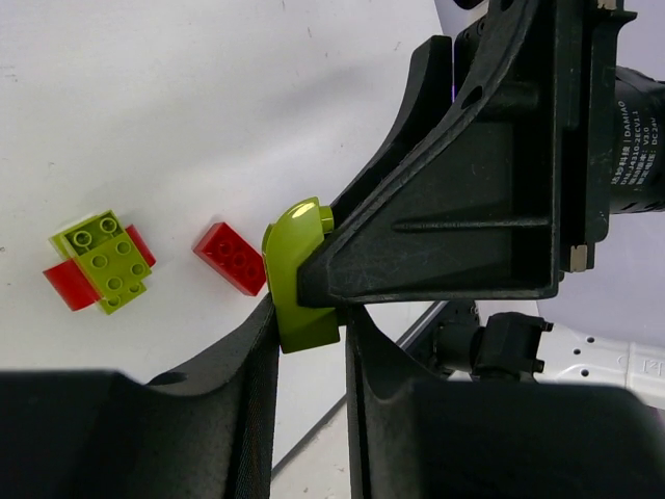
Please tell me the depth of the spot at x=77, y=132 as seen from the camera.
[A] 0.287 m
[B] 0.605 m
[A]
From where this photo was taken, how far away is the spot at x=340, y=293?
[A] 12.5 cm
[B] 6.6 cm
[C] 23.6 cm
[A]
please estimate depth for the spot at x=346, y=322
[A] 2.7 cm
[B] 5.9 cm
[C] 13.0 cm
[C]
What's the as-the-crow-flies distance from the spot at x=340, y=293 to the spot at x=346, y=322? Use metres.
0.012 m.
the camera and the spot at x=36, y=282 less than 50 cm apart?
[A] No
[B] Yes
[B]
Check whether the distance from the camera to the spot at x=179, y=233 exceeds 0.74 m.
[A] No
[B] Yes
[A]
